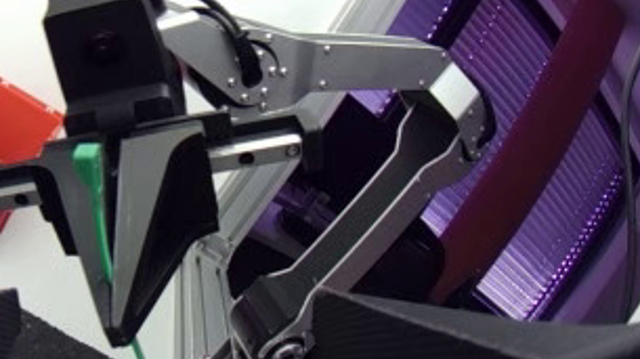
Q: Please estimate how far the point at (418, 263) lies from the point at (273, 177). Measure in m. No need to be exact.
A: 0.8 metres.
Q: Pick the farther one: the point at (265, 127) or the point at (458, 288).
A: The point at (458, 288).
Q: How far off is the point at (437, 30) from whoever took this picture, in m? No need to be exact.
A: 2.7 metres.
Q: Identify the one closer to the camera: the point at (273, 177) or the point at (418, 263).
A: The point at (273, 177).
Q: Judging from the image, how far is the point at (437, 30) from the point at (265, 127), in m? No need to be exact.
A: 2.7 metres.
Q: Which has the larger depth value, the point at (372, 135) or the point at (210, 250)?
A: The point at (372, 135).
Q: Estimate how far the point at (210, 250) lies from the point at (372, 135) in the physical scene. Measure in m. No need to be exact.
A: 1.4 metres.
